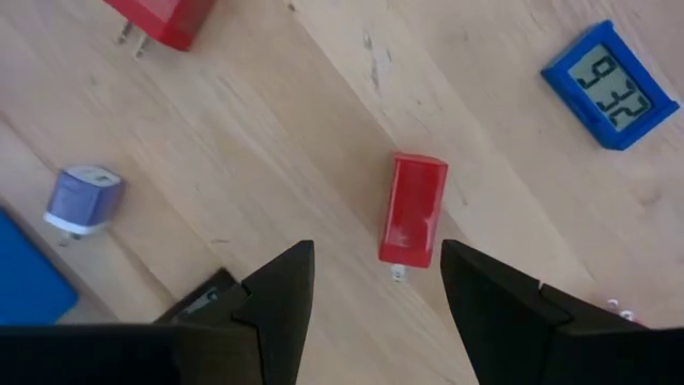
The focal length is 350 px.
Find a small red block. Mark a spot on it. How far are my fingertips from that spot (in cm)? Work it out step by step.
Where the fingertips would meet: pixel (377, 252), depth ~ 10.9 cm
Small red block: pixel (414, 220), depth ~ 17.9 cm
Ahead = object depth - fingertip depth = 17.9 - 10.9 = 7.0 cm
Right of the fingertips ~ 2.6 cm
Down from the fingertips ~ -0.4 cm
Straight-line distance = sqrt(ahead**2 + right**2 + down**2) = sqrt(7.0**2 + 2.6**2 + (-0.4)**2) = 7.5 cm
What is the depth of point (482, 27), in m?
0.20
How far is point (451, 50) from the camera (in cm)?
20.0
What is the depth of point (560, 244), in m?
0.22
